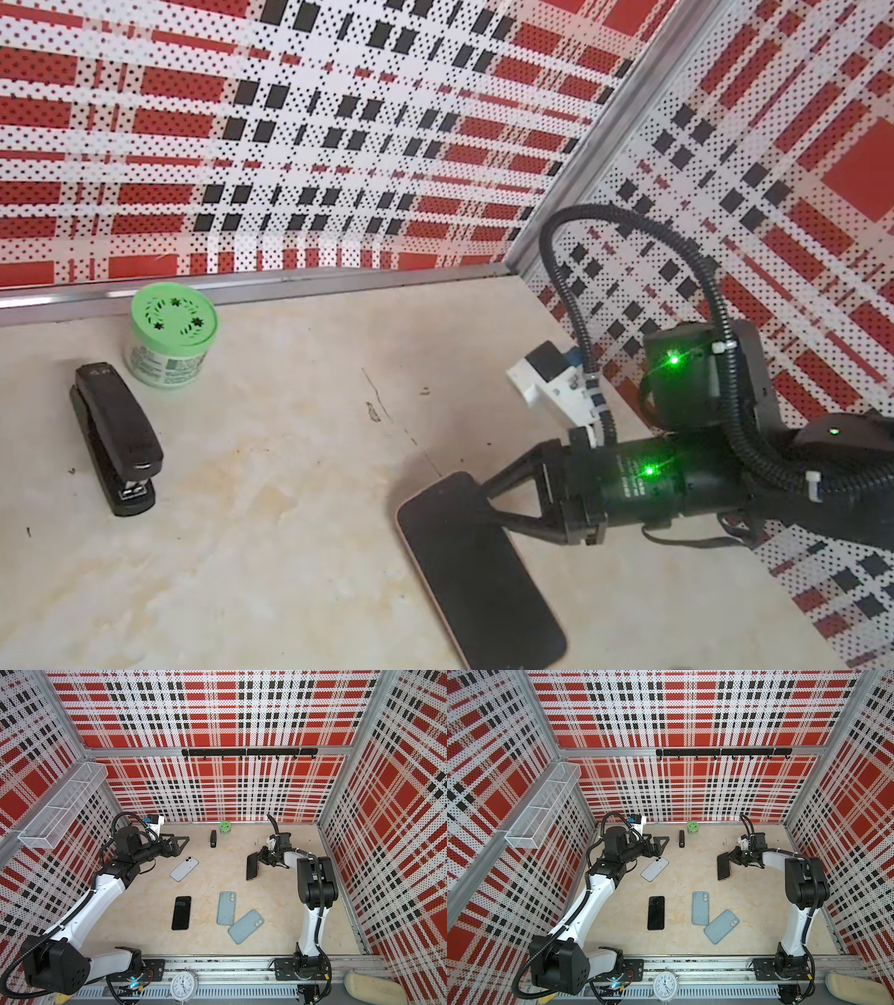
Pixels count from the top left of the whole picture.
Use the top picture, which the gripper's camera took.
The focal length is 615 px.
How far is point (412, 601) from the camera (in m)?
0.467
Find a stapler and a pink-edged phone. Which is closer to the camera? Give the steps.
Stapler: pixel (114, 436), depth ≈ 39.9 cm
Pink-edged phone: pixel (482, 586), depth ≈ 48.4 cm
Compare the depths: 39.9 < 48.4
Closer to the camera: stapler
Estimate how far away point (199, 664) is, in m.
0.377
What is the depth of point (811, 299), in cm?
66.8
